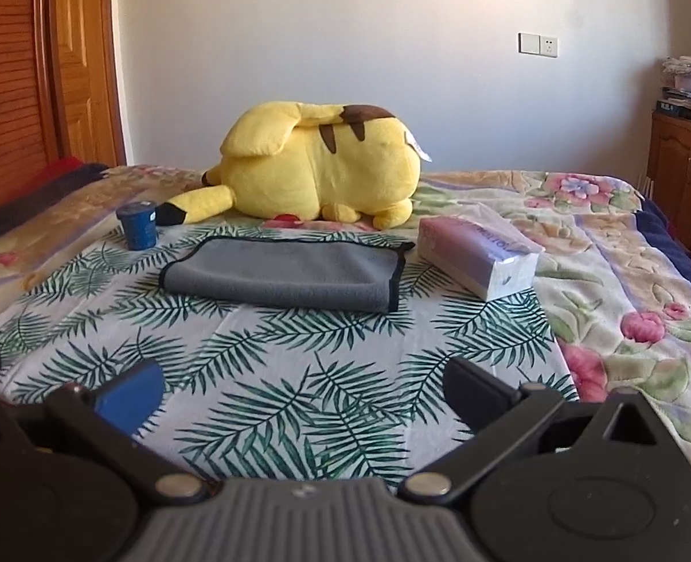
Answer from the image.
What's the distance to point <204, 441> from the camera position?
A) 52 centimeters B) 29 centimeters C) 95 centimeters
B
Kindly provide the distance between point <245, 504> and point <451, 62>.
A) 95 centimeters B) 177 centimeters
B
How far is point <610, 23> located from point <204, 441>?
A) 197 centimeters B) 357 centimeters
A
